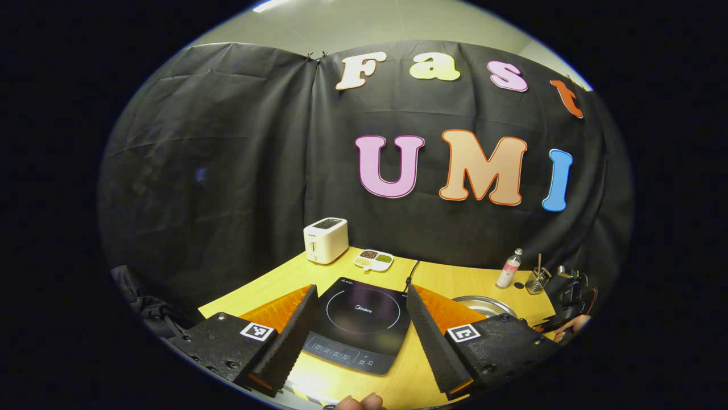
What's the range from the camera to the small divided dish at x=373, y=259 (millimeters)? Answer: ~752 mm
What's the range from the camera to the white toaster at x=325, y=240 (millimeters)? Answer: ~673 mm
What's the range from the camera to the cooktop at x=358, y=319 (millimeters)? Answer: ~363 mm
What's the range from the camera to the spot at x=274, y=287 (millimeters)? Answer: ~512 mm
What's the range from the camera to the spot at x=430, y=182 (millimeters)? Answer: ~670 mm
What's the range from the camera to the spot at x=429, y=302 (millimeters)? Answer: ~111 mm
